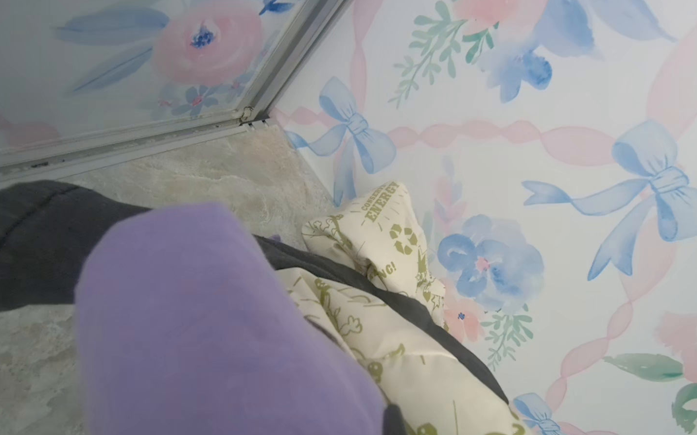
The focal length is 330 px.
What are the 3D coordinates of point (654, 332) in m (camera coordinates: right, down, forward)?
(0.411, 0.145, 0.395)

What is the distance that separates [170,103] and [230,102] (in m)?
0.10

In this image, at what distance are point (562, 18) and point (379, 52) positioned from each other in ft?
0.70

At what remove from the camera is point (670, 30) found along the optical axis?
11.92 inches

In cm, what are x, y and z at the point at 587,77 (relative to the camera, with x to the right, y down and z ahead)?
(26.5, -14.4, 34.5)

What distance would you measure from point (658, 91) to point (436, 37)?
9.68 inches

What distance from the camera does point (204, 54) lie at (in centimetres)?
39.5

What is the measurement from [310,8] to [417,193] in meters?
0.27

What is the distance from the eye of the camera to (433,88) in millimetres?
423

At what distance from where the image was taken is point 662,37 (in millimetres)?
307

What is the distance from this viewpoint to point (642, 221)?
14.29 inches

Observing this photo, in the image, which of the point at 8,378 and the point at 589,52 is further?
the point at 589,52

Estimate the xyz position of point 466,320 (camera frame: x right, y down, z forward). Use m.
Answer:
(0.197, 0.161, 0.519)

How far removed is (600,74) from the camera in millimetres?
339

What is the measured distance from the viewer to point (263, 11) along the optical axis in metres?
0.40

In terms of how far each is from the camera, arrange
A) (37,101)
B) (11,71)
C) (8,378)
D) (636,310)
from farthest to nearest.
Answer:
(636,310), (37,101), (11,71), (8,378)

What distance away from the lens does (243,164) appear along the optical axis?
440 mm

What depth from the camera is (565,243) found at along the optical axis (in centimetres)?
41.1

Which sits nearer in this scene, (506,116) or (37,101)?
(37,101)

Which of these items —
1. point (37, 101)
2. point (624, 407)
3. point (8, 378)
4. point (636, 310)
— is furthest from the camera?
point (624, 407)

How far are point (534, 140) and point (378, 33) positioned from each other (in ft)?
0.77

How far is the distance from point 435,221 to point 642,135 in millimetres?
260

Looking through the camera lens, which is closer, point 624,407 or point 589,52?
point 589,52
